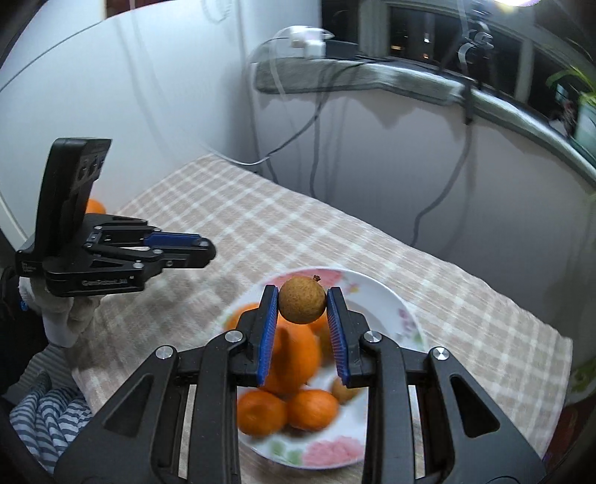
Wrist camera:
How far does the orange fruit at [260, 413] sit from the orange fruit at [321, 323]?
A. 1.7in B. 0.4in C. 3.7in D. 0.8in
C
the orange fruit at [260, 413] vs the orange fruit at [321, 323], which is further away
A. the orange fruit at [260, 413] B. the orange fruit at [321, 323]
B
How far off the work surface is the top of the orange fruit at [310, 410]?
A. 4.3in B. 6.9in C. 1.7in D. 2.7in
C
